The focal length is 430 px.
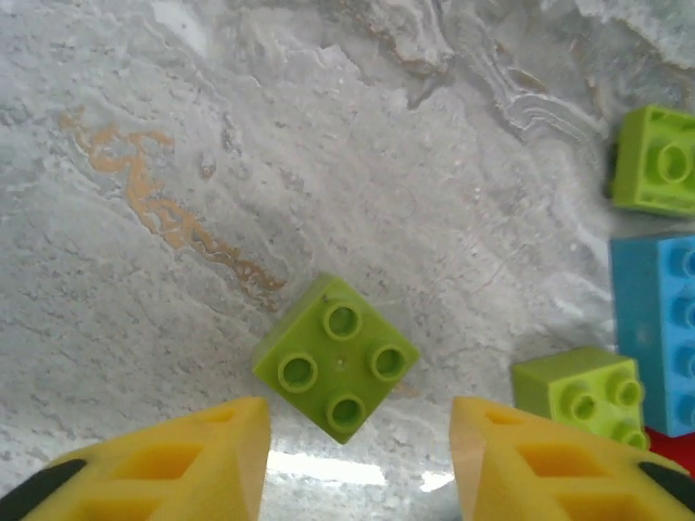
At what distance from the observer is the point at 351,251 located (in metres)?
0.127

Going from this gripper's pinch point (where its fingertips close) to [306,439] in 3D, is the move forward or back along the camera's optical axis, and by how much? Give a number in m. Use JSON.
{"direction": "forward", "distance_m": 0.033}

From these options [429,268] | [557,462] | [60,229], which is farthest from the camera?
[429,268]

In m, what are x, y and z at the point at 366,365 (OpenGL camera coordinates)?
(0.004, -0.027, -0.111)

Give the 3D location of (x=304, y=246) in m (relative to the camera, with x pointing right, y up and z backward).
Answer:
(-0.014, 0.004, -0.123)

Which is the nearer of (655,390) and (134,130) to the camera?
(134,130)

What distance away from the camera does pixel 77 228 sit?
110mm

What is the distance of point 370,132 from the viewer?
127 mm

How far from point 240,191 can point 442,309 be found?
0.071 metres

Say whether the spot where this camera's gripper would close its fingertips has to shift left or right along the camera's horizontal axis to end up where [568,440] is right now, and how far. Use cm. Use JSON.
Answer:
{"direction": "right", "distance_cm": 3.4}

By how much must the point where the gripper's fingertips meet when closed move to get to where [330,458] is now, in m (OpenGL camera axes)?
(-0.008, -0.024, -0.035)

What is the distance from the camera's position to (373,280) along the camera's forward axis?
129 mm

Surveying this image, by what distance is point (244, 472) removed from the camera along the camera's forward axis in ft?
0.251

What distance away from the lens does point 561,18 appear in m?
0.140

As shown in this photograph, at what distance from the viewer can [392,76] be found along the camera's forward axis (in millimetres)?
128

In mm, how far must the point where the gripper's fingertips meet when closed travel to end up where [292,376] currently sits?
23

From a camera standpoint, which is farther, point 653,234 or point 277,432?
point 653,234

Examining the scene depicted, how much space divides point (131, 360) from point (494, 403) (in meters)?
0.093

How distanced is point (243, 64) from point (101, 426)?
106 mm

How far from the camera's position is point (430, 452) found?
135mm

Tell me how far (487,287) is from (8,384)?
0.448ft

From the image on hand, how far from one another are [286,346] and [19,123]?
3.44 inches

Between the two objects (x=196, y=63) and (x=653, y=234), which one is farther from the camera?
(x=653, y=234)

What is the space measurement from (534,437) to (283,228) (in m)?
0.082

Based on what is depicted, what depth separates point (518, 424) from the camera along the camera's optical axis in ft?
0.245

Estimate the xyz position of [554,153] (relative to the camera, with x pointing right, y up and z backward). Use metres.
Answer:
(0.067, 0.036, -0.142)

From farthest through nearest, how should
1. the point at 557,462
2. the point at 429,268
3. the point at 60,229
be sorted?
the point at 429,268
the point at 60,229
the point at 557,462
